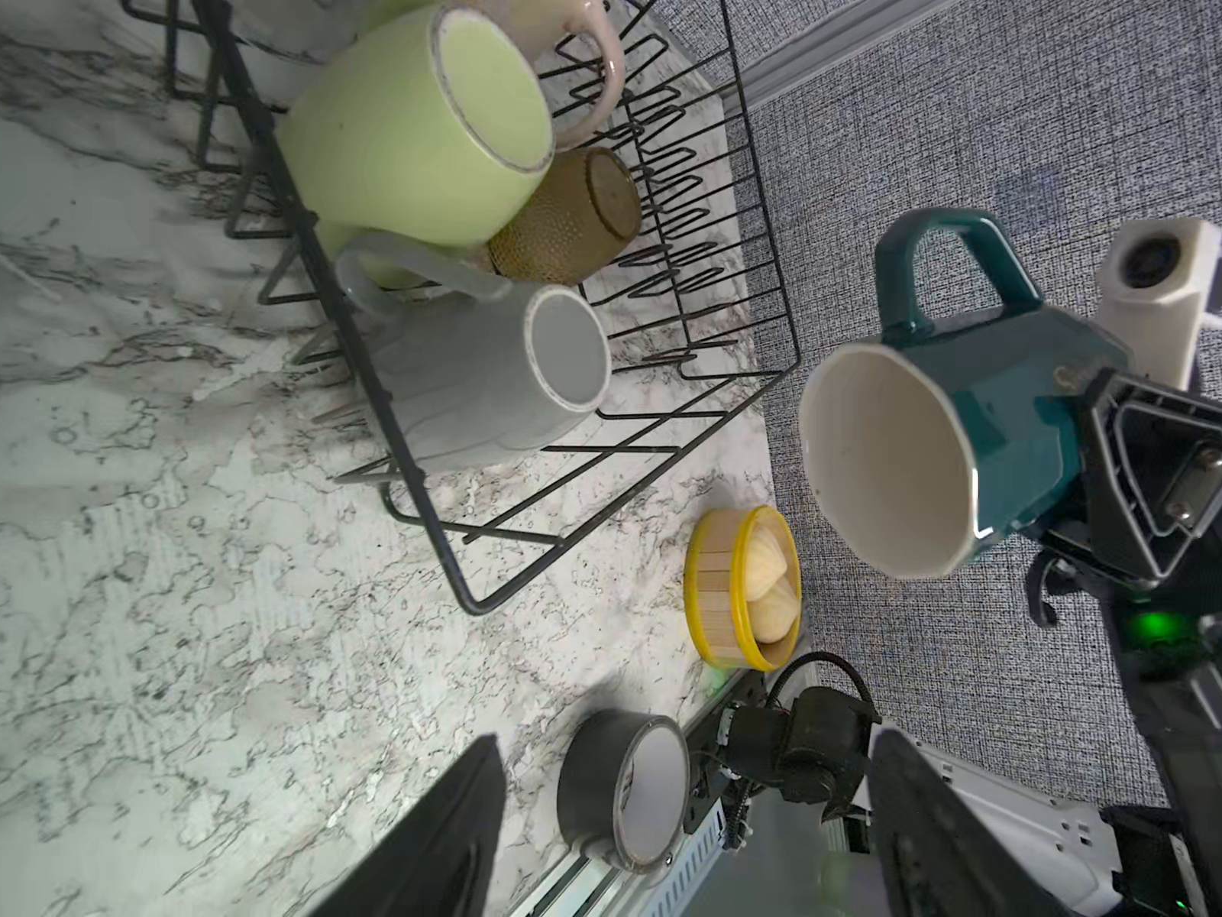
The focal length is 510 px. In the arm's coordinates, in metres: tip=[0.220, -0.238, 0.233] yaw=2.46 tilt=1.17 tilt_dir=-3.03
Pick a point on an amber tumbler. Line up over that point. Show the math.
Amber tumbler: at (578, 221)
Going straight down, the gripper lands at: (199, 686)
Offset right in the picture ≈ 0.095 m
Offset up in the picture ≈ 0.228 m
Picture right, in the arm's axes = (cos(yaw), sin(yaw)) = (cos(2.46), sin(2.46)) = (-0.777, 0.630)
Picture up, in the arm's axes = (-sin(yaw), cos(yaw)) = (-0.630, -0.777)
Move = offset right × picture right + offset up × picture up = 0.095 × (-0.777, 0.630) + 0.228 × (-0.630, -0.777) = (-0.217, -0.117) m
Goal = tip + move = (0.220, -0.238) + (-0.217, -0.117) = (0.003, -0.355) m
Distance to move = √((-0.217)² + (-0.117)²) = 0.247 m
Lined up before moving (within 0.02 m)? 0.247 ≥ 0.02, so no
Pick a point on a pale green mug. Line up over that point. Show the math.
Pale green mug: at (415, 138)
Going straight down, the gripper lands at: (199, 686)
Offset right in the picture ≈ -0.005 m (measured in the arm's xy plane; from this camera angle, the point appears right of the landing spot)
Offset up in the picture ≈ 0.186 m
Picture right, in the arm's axes = (cos(yaw), sin(yaw)) = (cos(2.46), sin(2.46)) = (-0.777, 0.630)
Picture up, in the arm's axes = (-sin(yaw), cos(yaw)) = (-0.630, -0.777)
Move = offset right × picture right + offset up × picture up = -0.005 × (-0.777, 0.630) + 0.186 × (-0.630, -0.777) = (-0.113, -0.148) m
Goal = tip + move = (0.220, -0.238) + (-0.113, -0.148) = (0.107, -0.386) m
Distance to move = √((-0.113)² + (-0.148)²) = 0.186 m
Lined up before moving (within 0.02 m)? 0.186 ≥ 0.02, so no
